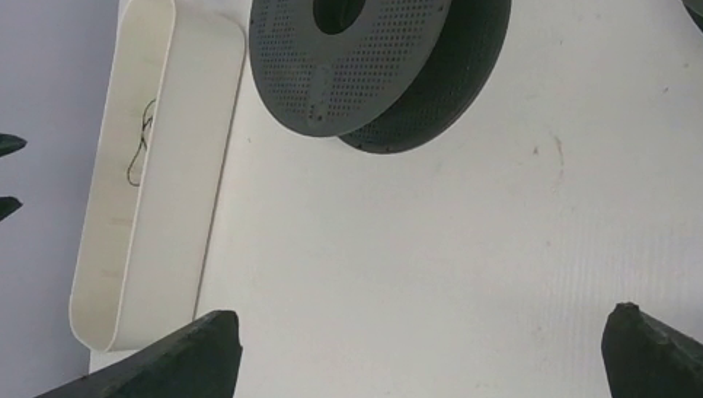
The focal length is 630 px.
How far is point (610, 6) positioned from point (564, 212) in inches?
5.06

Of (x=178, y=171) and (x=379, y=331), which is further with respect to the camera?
(x=178, y=171)

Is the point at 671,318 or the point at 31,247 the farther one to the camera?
the point at 31,247

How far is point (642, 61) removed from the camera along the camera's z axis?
35.5cm

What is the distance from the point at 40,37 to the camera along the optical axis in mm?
843

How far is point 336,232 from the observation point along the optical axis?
516 mm

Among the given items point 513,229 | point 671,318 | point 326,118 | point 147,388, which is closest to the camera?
point 147,388

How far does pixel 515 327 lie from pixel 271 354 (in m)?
0.245

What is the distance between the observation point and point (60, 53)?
85.9 cm

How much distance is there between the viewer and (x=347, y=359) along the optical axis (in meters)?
0.490

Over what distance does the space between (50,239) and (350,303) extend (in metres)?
0.510

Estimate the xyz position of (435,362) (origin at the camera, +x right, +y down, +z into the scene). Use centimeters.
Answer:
(5.9, 11.5, 43.1)

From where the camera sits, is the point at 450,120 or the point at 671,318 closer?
the point at 671,318

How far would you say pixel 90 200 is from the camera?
2.132 ft

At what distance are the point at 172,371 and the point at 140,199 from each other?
1.618 ft

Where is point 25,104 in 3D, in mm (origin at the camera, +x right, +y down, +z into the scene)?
(-400, -115, 825)

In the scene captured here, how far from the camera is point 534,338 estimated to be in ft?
1.250

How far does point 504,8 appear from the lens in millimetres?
423

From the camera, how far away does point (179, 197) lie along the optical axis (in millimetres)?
603

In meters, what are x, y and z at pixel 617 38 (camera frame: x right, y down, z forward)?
(0.161, -0.098, 0.368)

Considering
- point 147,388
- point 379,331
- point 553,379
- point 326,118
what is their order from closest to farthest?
point 147,388 < point 553,379 < point 326,118 < point 379,331

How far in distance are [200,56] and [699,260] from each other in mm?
457

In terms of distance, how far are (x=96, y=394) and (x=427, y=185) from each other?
1.234ft
